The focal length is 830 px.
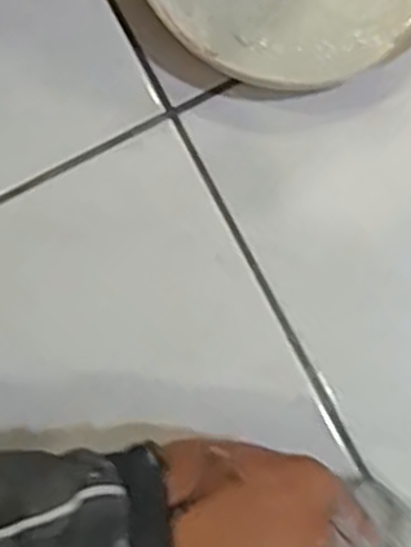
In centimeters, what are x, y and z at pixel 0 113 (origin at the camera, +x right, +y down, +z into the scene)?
(-12.9, -10.1, 51.4)

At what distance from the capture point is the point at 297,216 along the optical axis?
0.51 meters

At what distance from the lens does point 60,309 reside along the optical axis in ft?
1.65

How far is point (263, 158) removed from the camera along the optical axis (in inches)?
19.85

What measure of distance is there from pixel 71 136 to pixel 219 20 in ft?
0.39

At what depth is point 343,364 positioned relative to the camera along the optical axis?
0.50 metres

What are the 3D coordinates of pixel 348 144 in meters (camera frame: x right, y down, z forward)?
(0.088, -0.079, 0.502)

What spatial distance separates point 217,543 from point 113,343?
15.1cm

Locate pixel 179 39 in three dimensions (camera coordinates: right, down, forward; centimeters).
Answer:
(-1.7, -14.6, 50.5)

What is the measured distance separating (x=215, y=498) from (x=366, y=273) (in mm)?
177

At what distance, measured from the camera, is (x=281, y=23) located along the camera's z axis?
499 mm

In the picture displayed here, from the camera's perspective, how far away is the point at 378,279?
50.3 centimetres

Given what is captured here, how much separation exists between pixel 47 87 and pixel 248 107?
128 mm

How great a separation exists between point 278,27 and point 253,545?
0.30 meters

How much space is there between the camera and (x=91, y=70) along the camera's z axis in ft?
1.68

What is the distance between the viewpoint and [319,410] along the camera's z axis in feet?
1.63

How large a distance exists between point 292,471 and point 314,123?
21.1 centimetres

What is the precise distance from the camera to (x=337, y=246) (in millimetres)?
504
